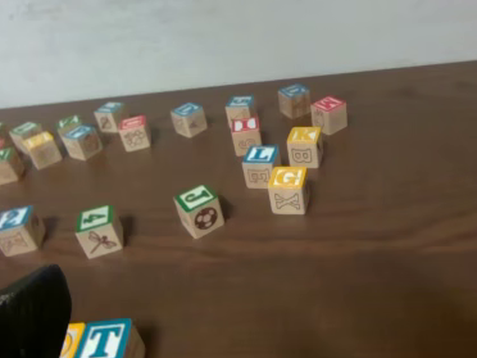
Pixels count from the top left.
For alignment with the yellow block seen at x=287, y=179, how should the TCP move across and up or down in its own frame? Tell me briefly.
The gripper should go 0.013m right and 0.102m down.
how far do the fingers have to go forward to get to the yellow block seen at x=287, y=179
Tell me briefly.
0.242m or so.
